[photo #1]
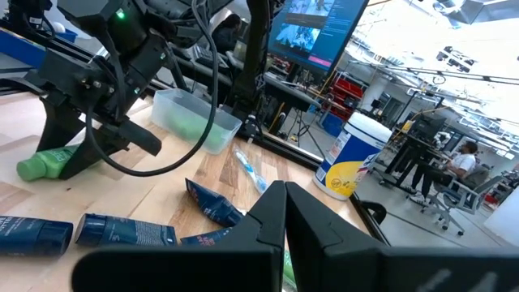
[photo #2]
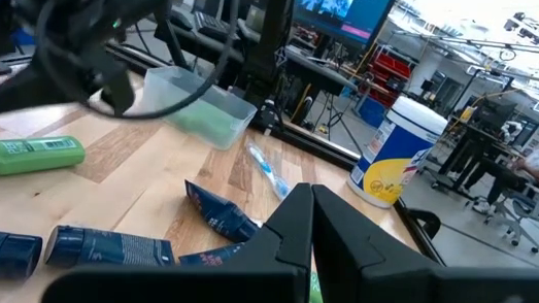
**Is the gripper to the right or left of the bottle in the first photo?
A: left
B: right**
B

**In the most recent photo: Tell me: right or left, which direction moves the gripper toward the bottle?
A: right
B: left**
B

